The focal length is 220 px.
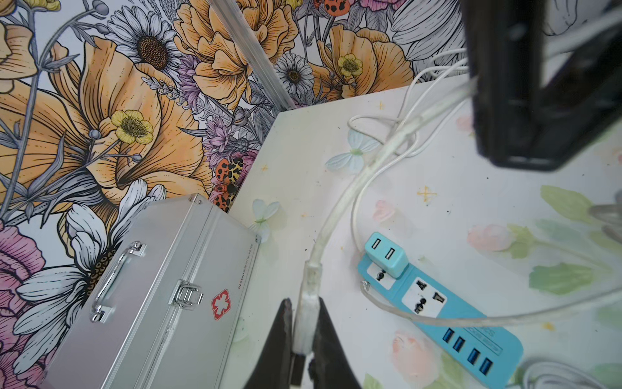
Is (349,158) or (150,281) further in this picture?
(349,158)

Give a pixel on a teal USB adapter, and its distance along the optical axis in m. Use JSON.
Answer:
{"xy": [387, 258], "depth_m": 0.240}

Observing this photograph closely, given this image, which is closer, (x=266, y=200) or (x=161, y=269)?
(x=161, y=269)

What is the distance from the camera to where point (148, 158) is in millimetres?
421

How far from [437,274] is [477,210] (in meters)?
0.098

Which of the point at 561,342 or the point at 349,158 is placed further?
the point at 349,158

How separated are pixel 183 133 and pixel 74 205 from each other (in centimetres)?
21.3

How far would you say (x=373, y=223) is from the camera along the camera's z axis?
1.149 feet

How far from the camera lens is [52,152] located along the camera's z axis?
32.0 centimetres

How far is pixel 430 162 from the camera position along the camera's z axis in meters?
0.358

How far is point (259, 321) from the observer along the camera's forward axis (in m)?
0.354

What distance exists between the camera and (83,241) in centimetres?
35.1

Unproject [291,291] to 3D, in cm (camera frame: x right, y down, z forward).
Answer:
(-2.1, 15.7, 35.5)

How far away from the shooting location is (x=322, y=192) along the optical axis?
433 millimetres

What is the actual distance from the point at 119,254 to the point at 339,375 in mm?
424

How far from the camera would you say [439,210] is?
0.313m

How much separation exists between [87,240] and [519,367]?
0.581 metres

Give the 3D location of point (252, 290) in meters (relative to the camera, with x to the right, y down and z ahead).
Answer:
(-0.094, 0.172, 0.391)
